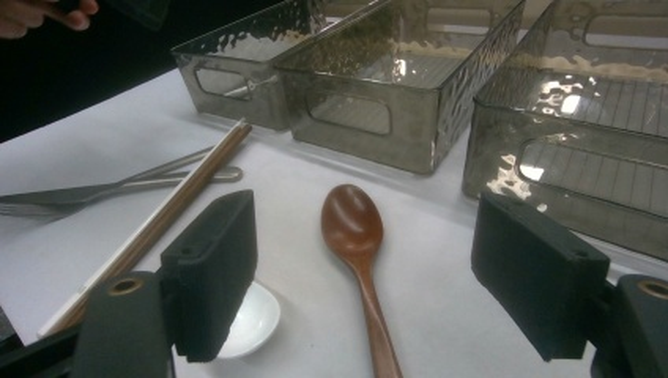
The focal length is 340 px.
What's the range from the camera to the white ceramic spoon at (x=254, y=320), in metres? Answer: 0.20 metres.
How far does the camera sit from the spot at pixel (x=208, y=249), in metres? Answer: 0.07 metres.
From where this photo was taken, how far away is the brown wooden spoon at (x=352, y=221), in metres? Answer: 0.23 metres.
Tell me the distance from the viewpoint to the spot at pixel (x=35, y=185). Report lengths in metres. Answer: 0.35 metres.
Quick one: depth of the spot at pixel (x=219, y=76), in metres? Answer: 0.36 metres.
